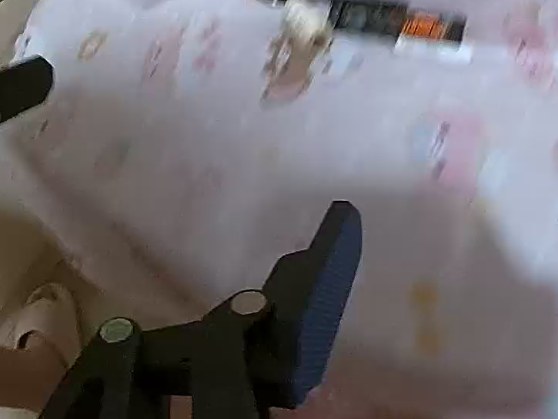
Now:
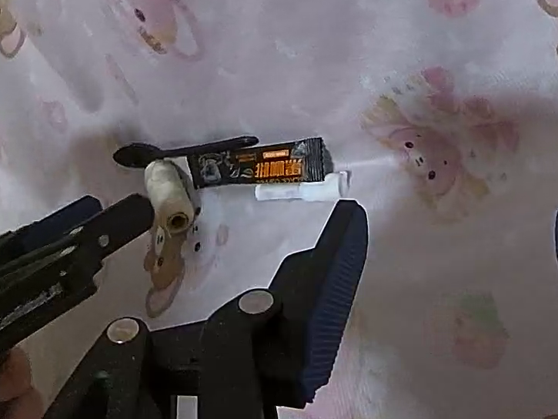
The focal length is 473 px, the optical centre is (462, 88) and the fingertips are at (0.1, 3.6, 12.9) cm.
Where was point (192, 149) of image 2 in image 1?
out of view
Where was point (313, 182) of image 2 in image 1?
[449, 46]
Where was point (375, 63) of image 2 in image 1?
out of view
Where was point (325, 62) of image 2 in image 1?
out of view
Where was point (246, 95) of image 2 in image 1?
out of view
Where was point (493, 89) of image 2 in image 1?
out of view
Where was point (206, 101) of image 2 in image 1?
out of view
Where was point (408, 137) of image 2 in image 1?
[526, 37]
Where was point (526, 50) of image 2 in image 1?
out of view
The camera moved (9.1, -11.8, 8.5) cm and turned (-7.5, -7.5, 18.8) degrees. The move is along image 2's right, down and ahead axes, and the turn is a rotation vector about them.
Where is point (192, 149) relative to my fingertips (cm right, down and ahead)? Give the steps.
Match in image 1: out of view, so can't triangulate
Estimated depth ≈ 24.1 cm
Right of the camera ≈ -15.7 cm
Down from the camera ≈ 3.5 cm
Offset = (right, down, depth) − fingertips = (-15.7, 3.5, 24.1) − (0.1, 3.6, 12.9) = (-15.8, -0.1, 11.2) cm
Is that point where the fingertips would close? no
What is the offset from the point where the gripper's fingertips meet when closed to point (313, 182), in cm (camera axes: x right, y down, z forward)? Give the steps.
Match in image 1: (449, 46)
Lens distortion: small
Corrected for the turn = (449, 46) rotated by (7.5, 7.5, -18.8) degrees = (487, -20)
Parallax in y = -20 − 182 = -202 px
Pixels from centre = -20 − 88 = -108 px
Depth = (focal length × move down − pixels from centre × move ahead) ÷ parallax = (473 × (-11.8) − (-108) × 8.5) ÷ (-202) = (-5581.4 − (-918)) ÷ (-202) = -4663.4 ÷ (-202) = 23.1 cm
Right of the camera ≈ -7.6 cm
Down from the camera ≈ 4.8 cm
Offset = (right, down, depth) − fingertips = (-7.6, 4.8, 23.1) − (0.1, 3.6, 12.9) = (-7.7, 1.2, 10.2) cm
Is that point where the fingertips would close? no
